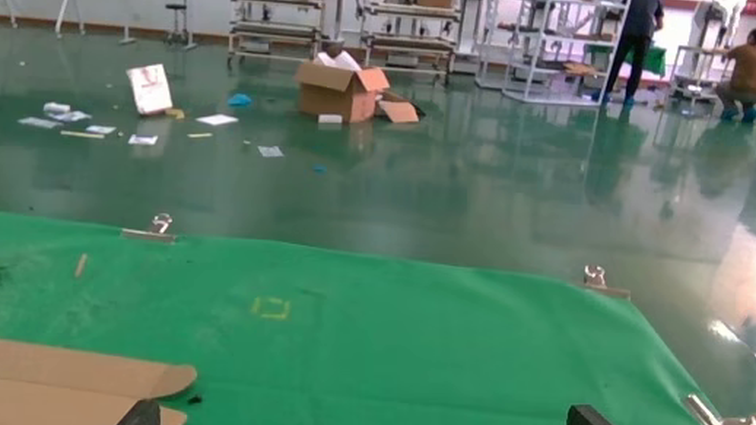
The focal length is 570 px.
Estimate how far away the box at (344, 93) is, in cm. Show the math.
Physical size ≈ 57.7 cm
Edges: (300, 88), (375, 97)
Size in pixels = √((375 − 300)² + (97 − 88)²) = 76 px
Distance = focal length × physical size / size in pixels = 570 × 57.7 / 76 = 432.8 cm
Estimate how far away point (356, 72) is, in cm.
414.6
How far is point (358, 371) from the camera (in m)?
0.540
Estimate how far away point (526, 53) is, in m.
4.589
